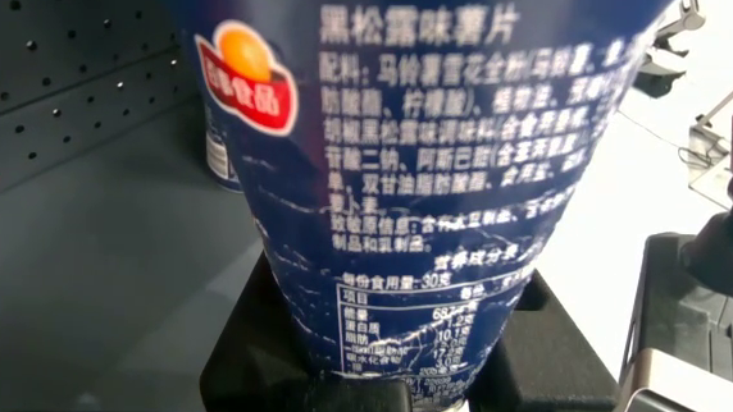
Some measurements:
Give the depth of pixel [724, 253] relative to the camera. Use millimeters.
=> approx. 480 mm
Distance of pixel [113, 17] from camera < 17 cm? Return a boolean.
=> false
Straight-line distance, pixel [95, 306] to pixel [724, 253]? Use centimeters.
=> approx. 60.9 cm
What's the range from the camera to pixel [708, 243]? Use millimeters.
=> approx. 495 mm
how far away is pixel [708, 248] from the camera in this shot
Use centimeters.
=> approx. 49.5 cm
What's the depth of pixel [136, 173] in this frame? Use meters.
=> approx. 0.307 m
